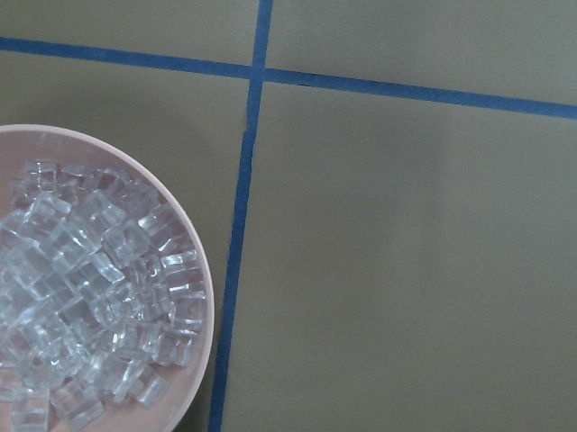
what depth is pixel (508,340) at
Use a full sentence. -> The depth of pixel (508,340) is 0.322 metres.
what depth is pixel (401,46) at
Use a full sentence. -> The depth of pixel (401,46) is 0.317 metres.
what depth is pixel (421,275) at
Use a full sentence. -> The depth of pixel (421,275) is 0.321 metres.
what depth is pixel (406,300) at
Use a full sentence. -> The depth of pixel (406,300) is 0.321 metres.
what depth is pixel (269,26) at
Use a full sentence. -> The depth of pixel (269,26) is 0.316 metres.
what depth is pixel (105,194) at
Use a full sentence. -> The depth of pixel (105,194) is 0.262 metres.
